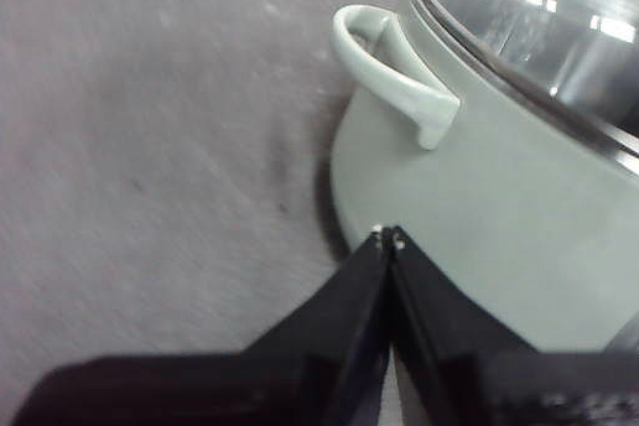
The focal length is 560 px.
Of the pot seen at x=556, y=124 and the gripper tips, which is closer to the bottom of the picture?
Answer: The gripper tips.
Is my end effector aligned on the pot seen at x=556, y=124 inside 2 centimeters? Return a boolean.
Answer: False
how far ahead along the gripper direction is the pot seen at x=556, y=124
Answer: About 6 centimeters.
